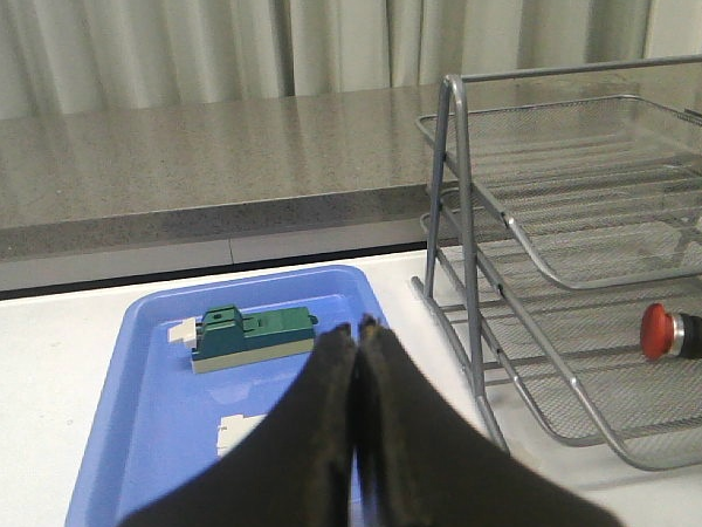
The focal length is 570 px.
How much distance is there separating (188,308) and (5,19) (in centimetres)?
87.0

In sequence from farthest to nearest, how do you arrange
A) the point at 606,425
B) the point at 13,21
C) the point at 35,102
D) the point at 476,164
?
the point at 35,102, the point at 13,21, the point at 476,164, the point at 606,425

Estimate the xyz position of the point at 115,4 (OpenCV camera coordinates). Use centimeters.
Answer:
(-45.5, -50.1, 109.8)

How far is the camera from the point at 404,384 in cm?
9.4

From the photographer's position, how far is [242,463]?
7.4 centimetres

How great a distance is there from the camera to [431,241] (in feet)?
1.97

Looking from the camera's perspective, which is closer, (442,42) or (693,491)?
(693,491)

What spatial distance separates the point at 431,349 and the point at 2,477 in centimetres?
38.4

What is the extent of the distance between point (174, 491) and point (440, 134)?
1.505 feet

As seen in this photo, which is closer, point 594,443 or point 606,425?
point 606,425

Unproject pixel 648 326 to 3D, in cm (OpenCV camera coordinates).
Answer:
(24.9, 5.2, 48.5)

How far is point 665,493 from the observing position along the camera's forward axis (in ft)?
1.34

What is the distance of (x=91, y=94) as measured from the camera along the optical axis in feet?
3.95

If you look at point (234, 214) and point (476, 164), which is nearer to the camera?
point (476, 164)

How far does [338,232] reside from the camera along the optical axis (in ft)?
2.45

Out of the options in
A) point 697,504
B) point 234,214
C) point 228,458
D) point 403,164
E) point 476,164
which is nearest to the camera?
point 228,458

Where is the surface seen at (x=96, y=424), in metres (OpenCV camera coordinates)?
(-0.206, 0.130, 0.478)

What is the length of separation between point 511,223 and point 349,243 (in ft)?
1.27

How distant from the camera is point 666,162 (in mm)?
566

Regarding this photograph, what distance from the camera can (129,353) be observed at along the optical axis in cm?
56.6

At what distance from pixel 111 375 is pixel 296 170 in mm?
383

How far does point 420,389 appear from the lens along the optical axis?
0.09 meters

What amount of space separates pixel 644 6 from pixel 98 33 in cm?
115.5
